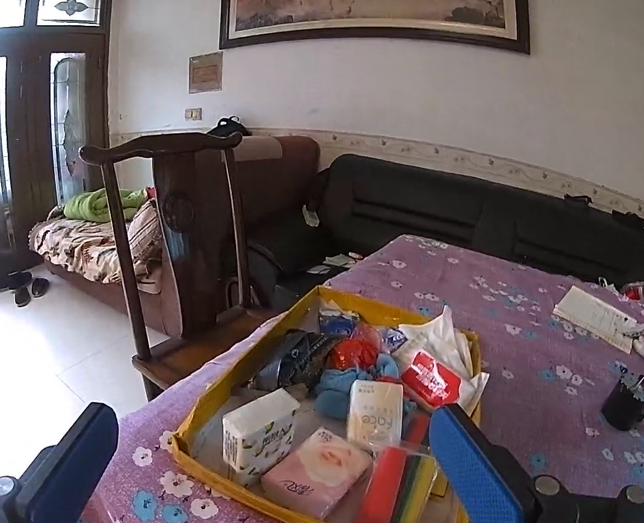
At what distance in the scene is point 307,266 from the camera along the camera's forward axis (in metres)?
1.62

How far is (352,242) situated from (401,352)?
1.39 meters

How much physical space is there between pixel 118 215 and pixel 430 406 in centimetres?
69.7

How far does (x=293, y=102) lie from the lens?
2.12 metres

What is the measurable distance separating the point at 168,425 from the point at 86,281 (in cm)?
206.7

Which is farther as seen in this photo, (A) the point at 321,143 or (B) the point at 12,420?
(A) the point at 321,143

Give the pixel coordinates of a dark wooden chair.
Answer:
[180, 230]

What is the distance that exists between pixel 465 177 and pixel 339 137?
757 mm

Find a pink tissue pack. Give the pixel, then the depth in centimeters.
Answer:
(316, 474), 24.2 centimeters

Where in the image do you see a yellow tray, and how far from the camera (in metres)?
(192, 422), 0.256 metres

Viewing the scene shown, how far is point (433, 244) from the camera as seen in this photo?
2.936 feet

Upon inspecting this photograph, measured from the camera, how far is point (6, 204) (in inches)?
81.54

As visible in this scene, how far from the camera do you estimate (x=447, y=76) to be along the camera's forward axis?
1694 millimetres

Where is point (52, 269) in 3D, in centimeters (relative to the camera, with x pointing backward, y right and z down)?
(-213.6, -191.2, 1.0)

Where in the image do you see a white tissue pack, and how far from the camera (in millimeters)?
[259, 434], 220 millimeters

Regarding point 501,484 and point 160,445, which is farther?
point 160,445

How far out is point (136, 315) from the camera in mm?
763

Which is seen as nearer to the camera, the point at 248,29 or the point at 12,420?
the point at 12,420

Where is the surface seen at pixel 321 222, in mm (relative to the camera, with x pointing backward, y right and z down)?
(-1858, -3, -195)

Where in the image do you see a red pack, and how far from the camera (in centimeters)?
[433,377], 35.1 centimeters

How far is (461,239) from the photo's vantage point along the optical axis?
1.64m

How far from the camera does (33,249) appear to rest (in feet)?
6.79
